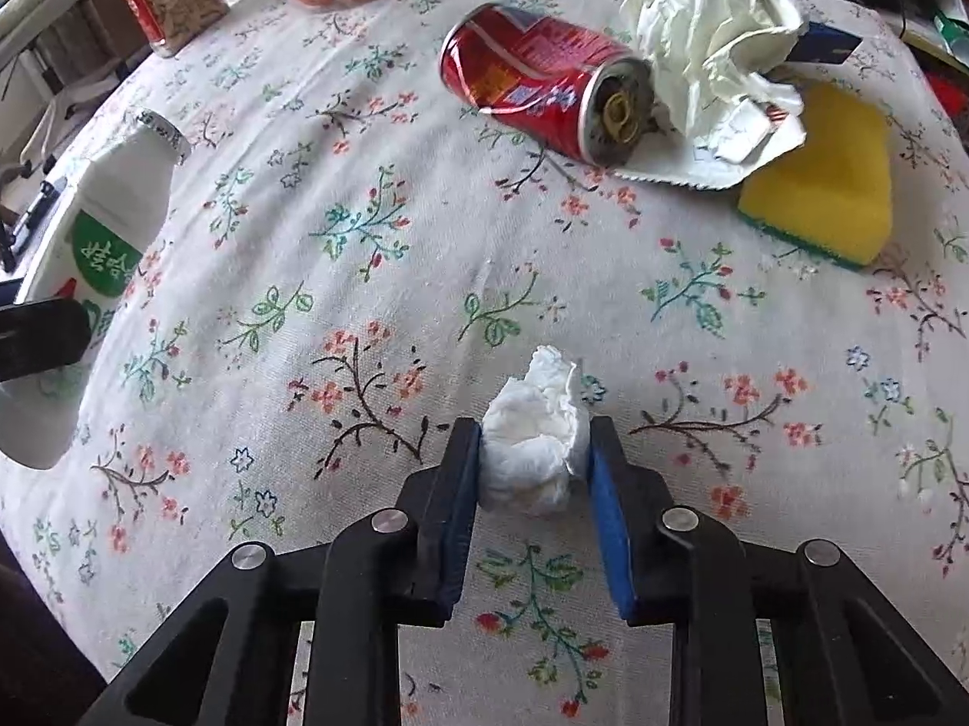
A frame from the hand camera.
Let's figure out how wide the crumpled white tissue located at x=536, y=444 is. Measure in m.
0.027 meters.
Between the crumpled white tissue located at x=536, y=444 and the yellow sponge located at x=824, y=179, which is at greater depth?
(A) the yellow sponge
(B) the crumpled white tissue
A
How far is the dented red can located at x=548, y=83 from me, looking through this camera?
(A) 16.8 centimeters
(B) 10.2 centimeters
A
